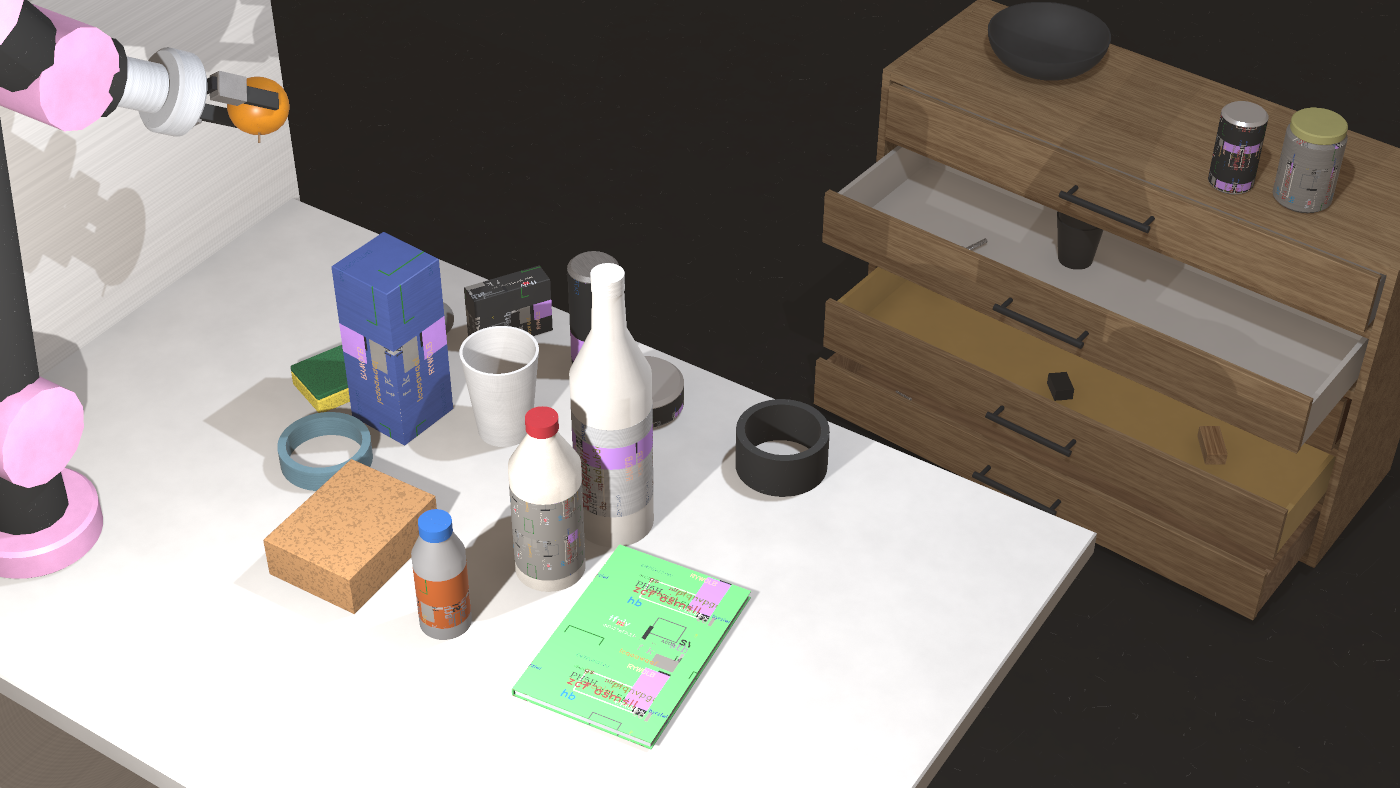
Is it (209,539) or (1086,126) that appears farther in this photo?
(1086,126)

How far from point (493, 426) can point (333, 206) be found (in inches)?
77.74

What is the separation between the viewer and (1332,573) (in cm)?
317.0

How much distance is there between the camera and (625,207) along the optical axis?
3.917 metres

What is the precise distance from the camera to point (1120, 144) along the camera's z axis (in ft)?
9.986

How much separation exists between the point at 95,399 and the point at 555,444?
0.584 m

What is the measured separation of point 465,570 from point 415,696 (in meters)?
0.120

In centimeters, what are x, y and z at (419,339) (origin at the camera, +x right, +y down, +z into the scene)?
(-27.8, -5.4, 201.2)

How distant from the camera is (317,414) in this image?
2.066 meters

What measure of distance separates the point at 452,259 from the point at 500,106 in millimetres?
532

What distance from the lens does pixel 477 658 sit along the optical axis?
184.6cm

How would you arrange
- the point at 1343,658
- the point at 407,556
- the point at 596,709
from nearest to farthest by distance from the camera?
the point at 596,709 → the point at 407,556 → the point at 1343,658

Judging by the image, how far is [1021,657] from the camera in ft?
9.950

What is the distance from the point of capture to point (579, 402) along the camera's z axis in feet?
6.080

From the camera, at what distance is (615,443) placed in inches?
73.61

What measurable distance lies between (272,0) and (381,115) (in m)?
0.557

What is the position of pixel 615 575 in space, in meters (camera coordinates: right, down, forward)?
(-0.080, 0.171, 1.914)

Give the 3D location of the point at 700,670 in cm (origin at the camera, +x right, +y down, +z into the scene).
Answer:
(0.0, 25.0, 183.4)

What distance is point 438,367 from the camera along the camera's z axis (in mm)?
2058

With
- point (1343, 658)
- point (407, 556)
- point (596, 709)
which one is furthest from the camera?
point (1343, 658)

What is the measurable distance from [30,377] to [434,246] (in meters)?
2.007

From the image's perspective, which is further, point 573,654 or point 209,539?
point 209,539
